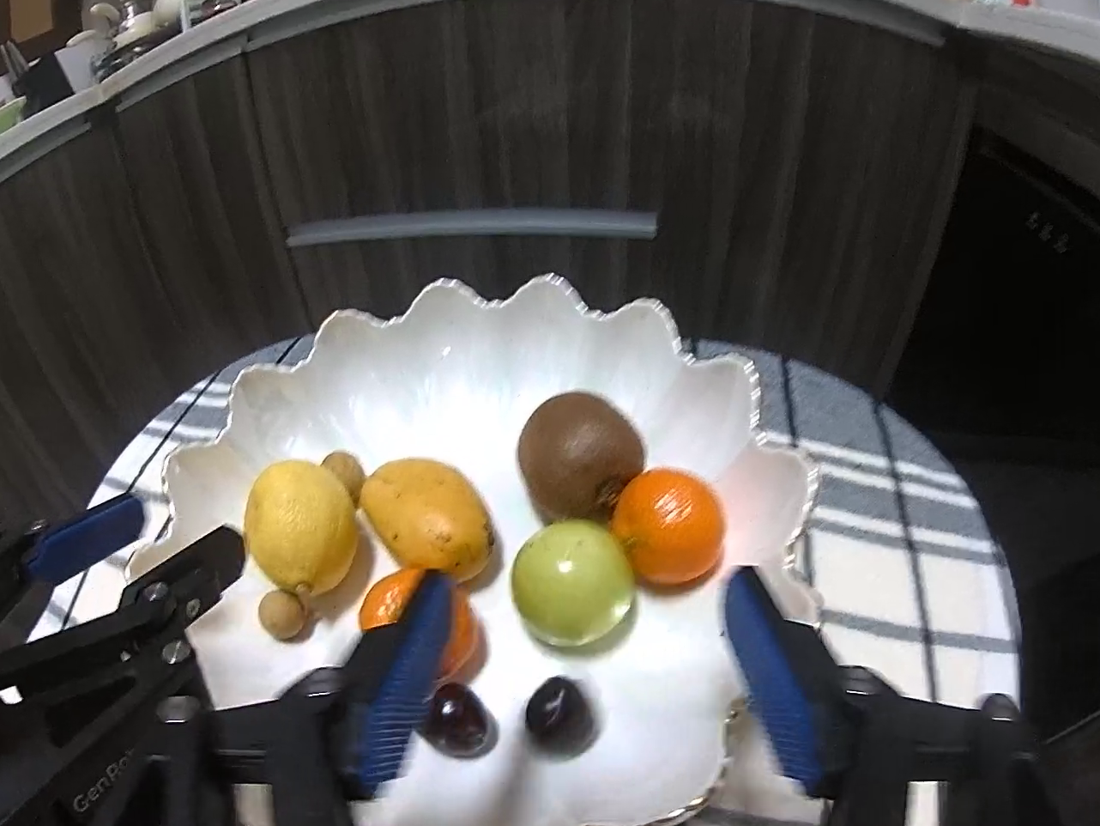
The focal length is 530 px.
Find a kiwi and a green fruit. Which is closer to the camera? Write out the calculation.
Kiwi: pixel (577, 448), depth ≈ 22.1 cm
Green fruit: pixel (572, 576), depth ≈ 18.4 cm
Comparison: 18.4 < 22.1
Closer to the camera: green fruit
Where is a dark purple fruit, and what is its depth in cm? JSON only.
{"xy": [559, 716], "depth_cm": 16.3}
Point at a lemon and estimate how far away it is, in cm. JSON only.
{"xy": [301, 514], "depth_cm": 19.5}
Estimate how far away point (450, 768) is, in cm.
16.5
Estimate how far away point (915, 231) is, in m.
0.613
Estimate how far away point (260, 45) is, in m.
0.501
